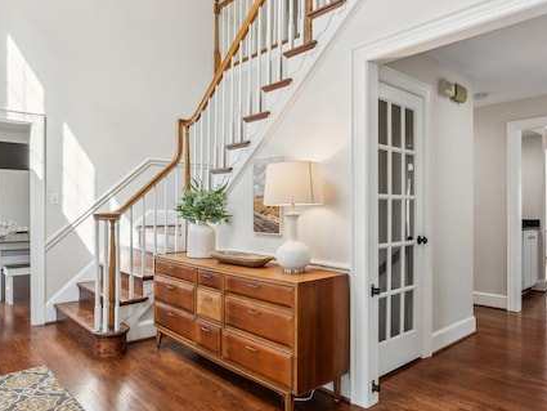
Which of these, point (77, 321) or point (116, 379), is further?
point (77, 321)

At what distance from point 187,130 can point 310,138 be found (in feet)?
5.18

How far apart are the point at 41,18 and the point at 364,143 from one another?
12.5 feet

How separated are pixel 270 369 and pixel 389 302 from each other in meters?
1.07

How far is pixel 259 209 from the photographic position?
317 centimetres

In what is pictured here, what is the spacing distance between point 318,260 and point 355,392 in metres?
0.85

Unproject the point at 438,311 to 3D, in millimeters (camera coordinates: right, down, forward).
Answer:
(1429, 923, 3556)

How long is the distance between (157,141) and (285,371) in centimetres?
364

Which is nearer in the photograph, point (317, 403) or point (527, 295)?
point (317, 403)

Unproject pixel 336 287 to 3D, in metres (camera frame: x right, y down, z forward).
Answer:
(0.38, 0.51, 2.47)

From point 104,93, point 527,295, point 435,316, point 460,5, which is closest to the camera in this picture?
point 460,5

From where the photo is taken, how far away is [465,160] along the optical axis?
154 inches

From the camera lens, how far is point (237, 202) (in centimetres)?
344

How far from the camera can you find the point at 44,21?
165 inches

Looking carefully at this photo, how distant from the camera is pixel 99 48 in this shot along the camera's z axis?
4585 millimetres

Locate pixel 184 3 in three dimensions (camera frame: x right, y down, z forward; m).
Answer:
(-1.20, -2.70, 5.34)

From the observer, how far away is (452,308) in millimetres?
3744

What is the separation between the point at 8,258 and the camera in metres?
5.08

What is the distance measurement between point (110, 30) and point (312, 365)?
437 centimetres

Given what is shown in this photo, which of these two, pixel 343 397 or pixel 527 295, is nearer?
pixel 343 397

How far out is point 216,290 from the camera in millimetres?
2801

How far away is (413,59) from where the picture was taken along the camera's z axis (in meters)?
3.21

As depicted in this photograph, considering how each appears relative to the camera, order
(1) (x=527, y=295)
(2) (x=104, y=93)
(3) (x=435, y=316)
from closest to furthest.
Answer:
(3) (x=435, y=316)
(2) (x=104, y=93)
(1) (x=527, y=295)
